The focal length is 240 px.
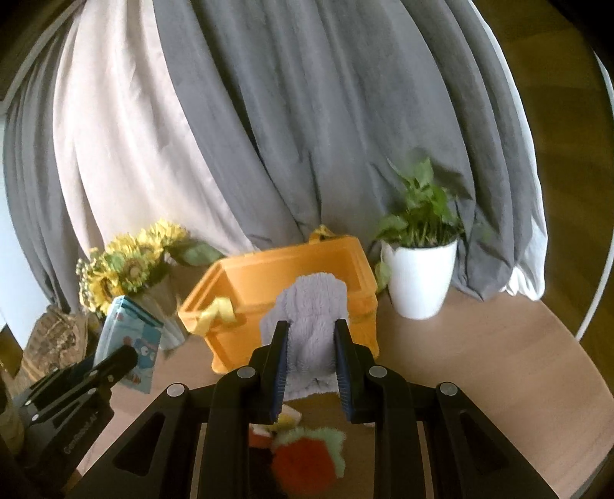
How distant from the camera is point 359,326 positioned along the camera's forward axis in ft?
1.034

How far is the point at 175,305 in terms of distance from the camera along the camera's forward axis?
1.430 ft

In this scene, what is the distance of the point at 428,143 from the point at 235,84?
379 mm

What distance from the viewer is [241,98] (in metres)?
0.365

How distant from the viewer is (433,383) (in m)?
0.281

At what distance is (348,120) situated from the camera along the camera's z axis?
1.154ft

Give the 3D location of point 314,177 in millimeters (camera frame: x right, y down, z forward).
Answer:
(9, -177, 467)

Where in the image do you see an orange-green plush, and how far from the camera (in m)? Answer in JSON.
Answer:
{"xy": [307, 452], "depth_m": 0.191}

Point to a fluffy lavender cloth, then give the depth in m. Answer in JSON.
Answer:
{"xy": [313, 299], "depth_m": 0.125}

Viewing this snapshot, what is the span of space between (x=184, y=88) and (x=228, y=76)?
0.395 feet

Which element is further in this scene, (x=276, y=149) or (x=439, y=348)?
(x=276, y=149)

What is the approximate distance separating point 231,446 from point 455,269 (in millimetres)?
542

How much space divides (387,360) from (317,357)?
0.285 metres

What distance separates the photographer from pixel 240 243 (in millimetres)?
554

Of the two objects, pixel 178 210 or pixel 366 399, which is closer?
pixel 366 399

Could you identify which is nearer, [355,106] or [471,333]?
[471,333]

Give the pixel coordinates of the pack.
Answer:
[130, 338]

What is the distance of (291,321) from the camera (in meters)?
0.120

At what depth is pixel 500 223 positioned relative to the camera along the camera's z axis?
31.6 cm

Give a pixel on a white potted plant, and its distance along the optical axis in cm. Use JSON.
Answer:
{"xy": [420, 276], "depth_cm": 34.8}

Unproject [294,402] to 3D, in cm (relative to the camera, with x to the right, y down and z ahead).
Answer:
(-2.4, 20.4, 30.3)
